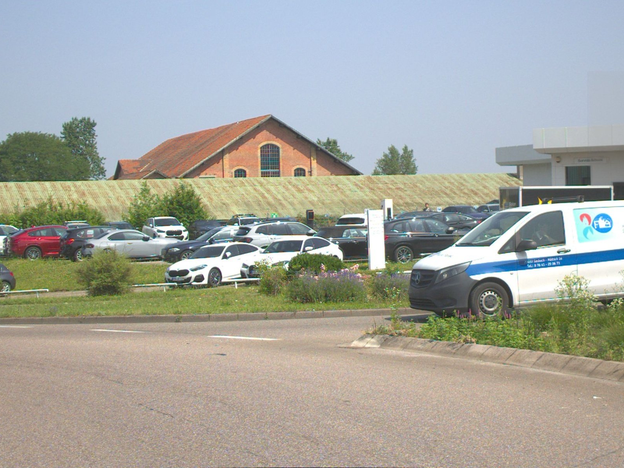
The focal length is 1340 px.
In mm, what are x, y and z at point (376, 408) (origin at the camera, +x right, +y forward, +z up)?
(544, 11279, -1463)

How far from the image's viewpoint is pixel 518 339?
1562 centimetres

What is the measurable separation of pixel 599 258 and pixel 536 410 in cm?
1117

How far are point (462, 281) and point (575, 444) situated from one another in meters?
11.9

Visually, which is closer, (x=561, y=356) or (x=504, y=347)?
(x=561, y=356)

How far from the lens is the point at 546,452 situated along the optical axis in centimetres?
911

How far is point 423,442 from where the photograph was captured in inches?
374

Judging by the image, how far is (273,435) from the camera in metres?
9.81

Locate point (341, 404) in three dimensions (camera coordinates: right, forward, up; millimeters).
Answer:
(257, 11493, -1455)

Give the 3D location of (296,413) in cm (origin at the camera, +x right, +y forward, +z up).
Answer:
(-12, 1095, -146)

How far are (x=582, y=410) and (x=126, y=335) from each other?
991cm

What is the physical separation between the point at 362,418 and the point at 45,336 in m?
10.1

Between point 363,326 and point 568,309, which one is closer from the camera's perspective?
point 568,309

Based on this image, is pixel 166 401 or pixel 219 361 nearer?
pixel 166 401

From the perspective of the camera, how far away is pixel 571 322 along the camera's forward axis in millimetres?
17543

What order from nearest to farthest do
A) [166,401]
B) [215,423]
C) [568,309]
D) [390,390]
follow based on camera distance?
[215,423]
[166,401]
[390,390]
[568,309]

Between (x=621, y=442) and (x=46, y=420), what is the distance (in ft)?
14.5

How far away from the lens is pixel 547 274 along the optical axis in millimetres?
21499

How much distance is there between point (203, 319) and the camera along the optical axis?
23.7 metres

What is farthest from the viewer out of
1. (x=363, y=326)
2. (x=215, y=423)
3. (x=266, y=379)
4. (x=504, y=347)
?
(x=363, y=326)

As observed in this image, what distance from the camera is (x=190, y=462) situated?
8.61 meters

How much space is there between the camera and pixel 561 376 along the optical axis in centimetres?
1366

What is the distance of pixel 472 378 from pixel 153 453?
17.5 ft
